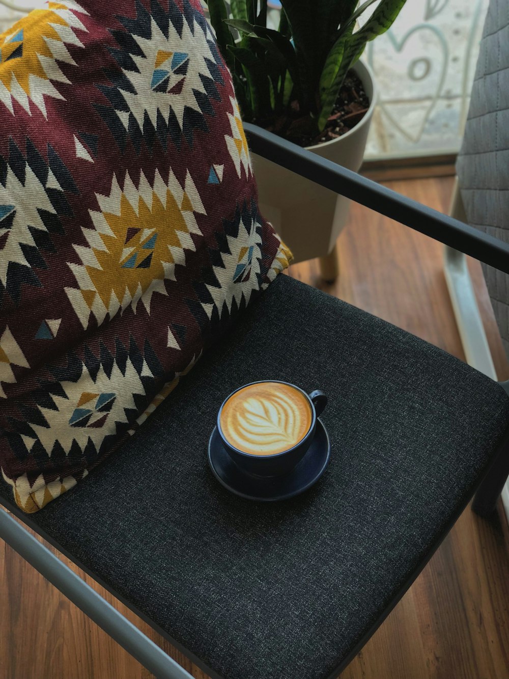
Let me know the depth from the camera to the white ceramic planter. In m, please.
The camera is 1.59 m from the white ceramic planter.
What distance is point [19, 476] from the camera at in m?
Estimated at 1.22 m.
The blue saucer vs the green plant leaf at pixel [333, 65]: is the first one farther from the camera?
no
